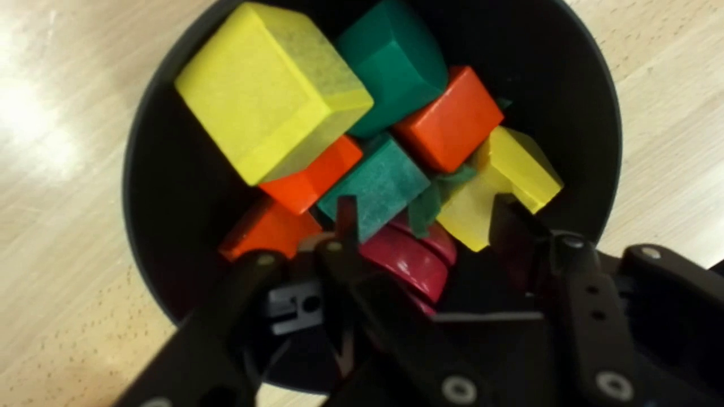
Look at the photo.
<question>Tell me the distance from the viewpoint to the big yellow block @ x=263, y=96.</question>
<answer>11.7 centimetres.</answer>
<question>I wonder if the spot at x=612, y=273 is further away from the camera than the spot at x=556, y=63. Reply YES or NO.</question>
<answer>NO.</answer>
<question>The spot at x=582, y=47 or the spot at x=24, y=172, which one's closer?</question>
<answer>The spot at x=582, y=47.</answer>
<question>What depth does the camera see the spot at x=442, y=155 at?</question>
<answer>16.4 centimetres.</answer>
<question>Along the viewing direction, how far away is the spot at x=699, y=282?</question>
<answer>10.5 centimetres.</answer>
